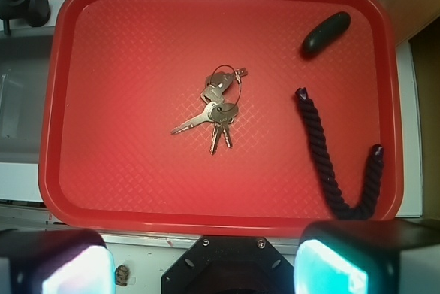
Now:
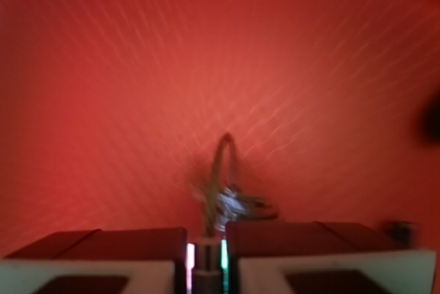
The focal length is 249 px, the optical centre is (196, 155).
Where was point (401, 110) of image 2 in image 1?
[290, 47]
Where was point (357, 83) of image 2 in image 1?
[266, 37]
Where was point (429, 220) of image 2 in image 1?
[315, 95]
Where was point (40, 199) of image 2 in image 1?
[114, 111]
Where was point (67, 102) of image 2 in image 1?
[126, 59]
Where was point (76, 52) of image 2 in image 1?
[130, 35]
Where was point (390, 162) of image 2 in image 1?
[289, 70]
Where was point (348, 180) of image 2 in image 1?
[270, 80]
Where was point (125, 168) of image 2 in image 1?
[161, 88]
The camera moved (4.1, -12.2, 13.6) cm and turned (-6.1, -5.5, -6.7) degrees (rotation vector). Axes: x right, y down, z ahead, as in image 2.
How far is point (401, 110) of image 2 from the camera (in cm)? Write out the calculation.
Match in image 1: (290, 47)
Lens distortion: too large to triangulate
Depth ~ 13.3 cm
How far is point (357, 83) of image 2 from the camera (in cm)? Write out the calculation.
Match in image 1: (266, 37)
Lens distortion: too large to triangulate
Depth ~ 13.5 cm
